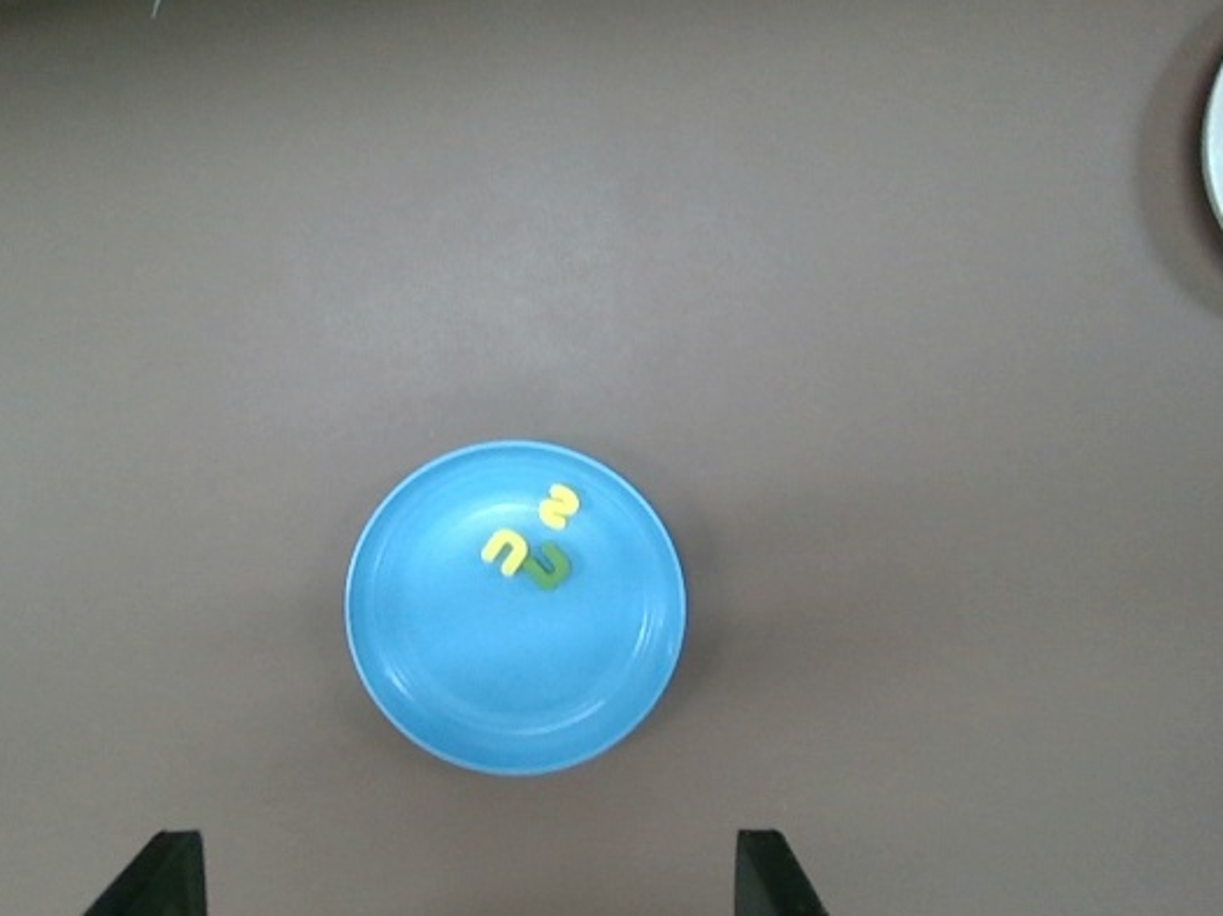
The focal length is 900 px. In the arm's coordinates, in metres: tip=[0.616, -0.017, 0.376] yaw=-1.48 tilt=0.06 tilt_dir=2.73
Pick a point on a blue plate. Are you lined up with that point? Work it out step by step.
Blue plate: pixel (515, 663)
Going straight down, the gripper lands at: (531, 526)
Gap right in the image ≈ -0.012 m
Gap up in the image ≈ -0.083 m
Image right, in the arm's axes = (cos(yaw), sin(yaw)) = (cos(-1.48), sin(-1.48)) = (0.091, -0.996)
Image up, in the arm's axes = (-sin(yaw), cos(yaw)) = (0.996, 0.091)
Move = gap right * image right + gap up * image up = -0.012 * (0.091, -0.996) + (-0.083) * (0.996, 0.091) = (-0.084, 0.004) m
Target = tip + move = (0.616, -0.017) + (-0.084, 0.004) = (0.532, -0.013) m
Length of the move = sqrt((-0.084)^2 + 0.004^2) = 0.084 m
Lined up (within 0.02 m)? 0.084 >= 0.02, so no
